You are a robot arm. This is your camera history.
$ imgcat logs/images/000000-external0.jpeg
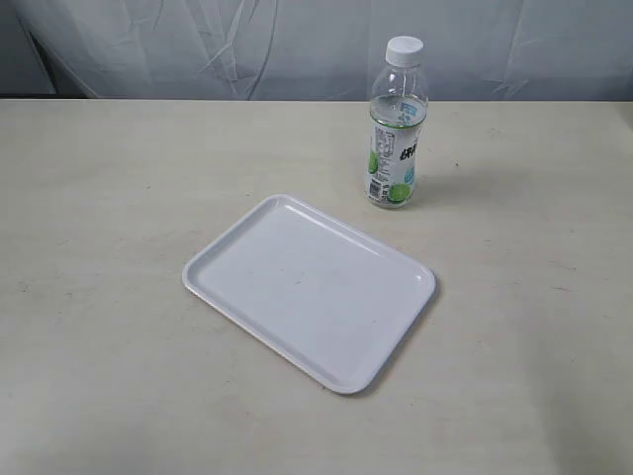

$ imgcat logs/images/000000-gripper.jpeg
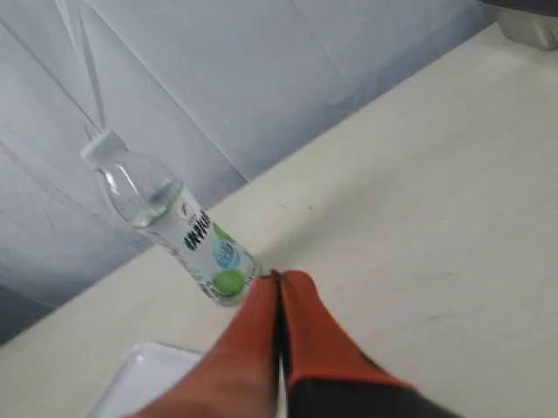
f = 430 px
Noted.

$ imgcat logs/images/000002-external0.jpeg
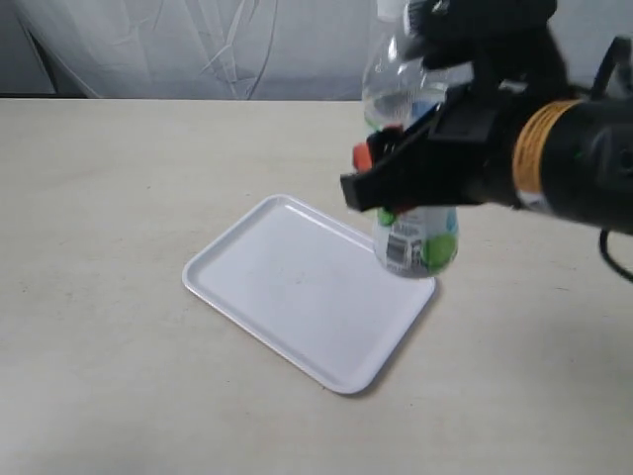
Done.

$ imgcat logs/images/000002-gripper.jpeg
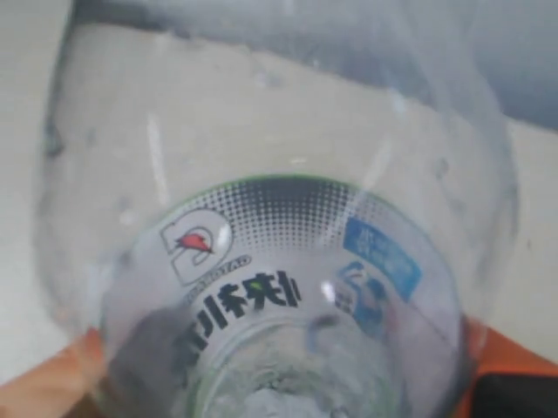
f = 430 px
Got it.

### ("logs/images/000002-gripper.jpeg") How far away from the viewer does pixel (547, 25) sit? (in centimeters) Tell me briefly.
50.7 cm or so.

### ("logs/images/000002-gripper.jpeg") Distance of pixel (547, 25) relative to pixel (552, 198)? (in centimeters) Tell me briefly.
approx 20.4 cm

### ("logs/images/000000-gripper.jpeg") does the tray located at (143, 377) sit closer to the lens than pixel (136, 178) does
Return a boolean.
false

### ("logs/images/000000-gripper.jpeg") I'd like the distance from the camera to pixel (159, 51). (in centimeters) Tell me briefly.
It's about 66.3 cm away.

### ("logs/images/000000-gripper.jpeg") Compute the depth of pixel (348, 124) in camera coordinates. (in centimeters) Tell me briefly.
Estimated at 65.9 cm.

